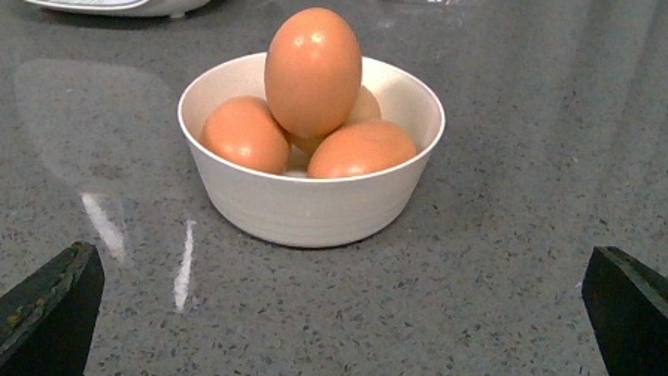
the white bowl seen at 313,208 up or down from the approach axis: down
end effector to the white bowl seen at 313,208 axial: 10.7 cm
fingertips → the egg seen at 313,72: 15.1 cm
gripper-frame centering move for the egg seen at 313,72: 0.4 cm right; 3.3 cm down
